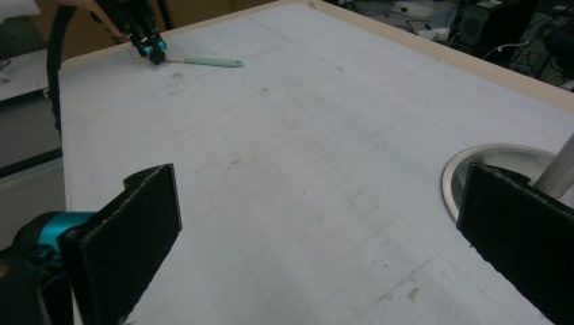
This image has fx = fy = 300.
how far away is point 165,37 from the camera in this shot Along the camera's viewing axis, point 165,37 is 60.9 cm out.
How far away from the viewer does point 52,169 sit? Looking through the camera, point 52,169 is about 126.2 cm away.
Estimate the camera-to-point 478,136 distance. Along the camera's viewing axis, point 478,136 is 31.1 cm out.
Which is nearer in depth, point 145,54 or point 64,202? Comparing how far point 145,54 and point 64,202 are from the camera, the nearer is point 145,54.
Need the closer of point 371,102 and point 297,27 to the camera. Between point 371,102 and point 297,27, the one more in the foreground is point 371,102.
